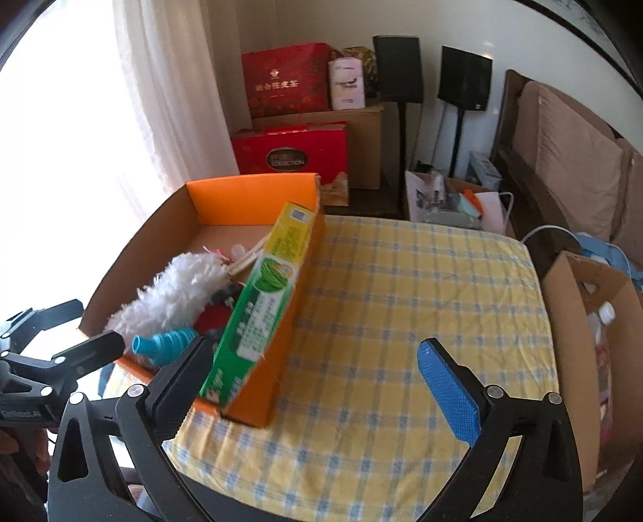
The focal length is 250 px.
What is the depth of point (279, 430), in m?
0.198
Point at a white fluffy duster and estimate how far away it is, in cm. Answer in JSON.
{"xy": [179, 292], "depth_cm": 24.5}
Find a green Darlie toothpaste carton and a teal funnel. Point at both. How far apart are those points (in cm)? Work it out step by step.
Green Darlie toothpaste carton: at (262, 301), depth ≈ 21.9 cm
Teal funnel: at (164, 348), depth ≈ 19.9 cm
Offset in the image plane ≈ 11.0 cm
Depth offset = 21.9 − 19.9 = 2.0 cm
Straight-line distance = √(offset in the image plane² + depth offset²) = √(11.0² + 2.0²) = 11.2 cm
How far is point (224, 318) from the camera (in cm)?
25.5
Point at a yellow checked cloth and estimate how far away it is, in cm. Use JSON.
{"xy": [358, 443], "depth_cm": 18.3}
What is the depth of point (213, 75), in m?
0.381
